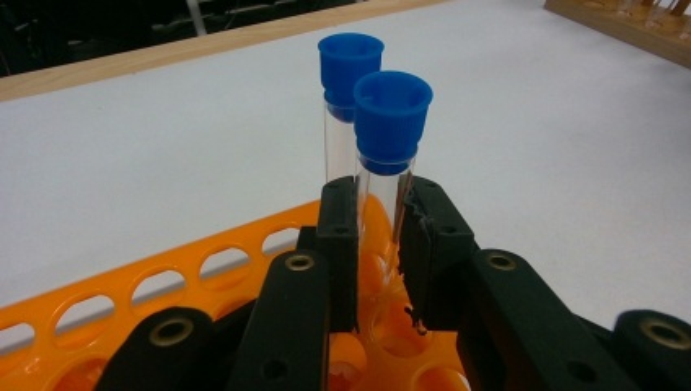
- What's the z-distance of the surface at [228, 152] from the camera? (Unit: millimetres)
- Estimated at 240 mm.
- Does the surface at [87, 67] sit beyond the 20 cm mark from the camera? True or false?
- true
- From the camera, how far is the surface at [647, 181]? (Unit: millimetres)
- Close to 216 mm.
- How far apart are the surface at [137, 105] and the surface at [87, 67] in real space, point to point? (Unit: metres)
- They're about 0.143 m apart.
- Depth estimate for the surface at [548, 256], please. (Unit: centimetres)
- About 18.1 cm.
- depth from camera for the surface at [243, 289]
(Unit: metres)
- Approximately 0.101 m.
